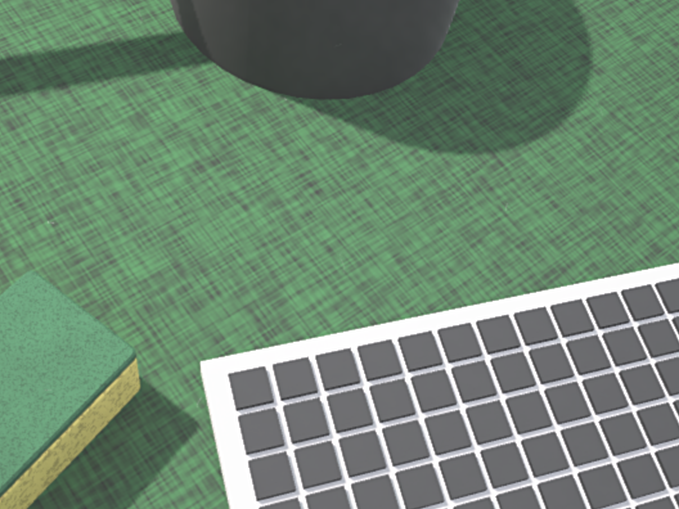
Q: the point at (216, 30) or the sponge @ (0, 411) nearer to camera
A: The sponge @ (0, 411).
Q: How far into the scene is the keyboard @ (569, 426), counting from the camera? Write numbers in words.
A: Forty-one centimetres.
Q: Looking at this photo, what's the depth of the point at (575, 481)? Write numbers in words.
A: Thirty-nine centimetres.
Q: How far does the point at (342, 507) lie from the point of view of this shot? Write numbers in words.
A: Thirty-eight centimetres.
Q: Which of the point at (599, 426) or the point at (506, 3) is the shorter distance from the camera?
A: The point at (599, 426).
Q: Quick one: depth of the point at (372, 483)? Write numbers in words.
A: Thirty-eight centimetres.
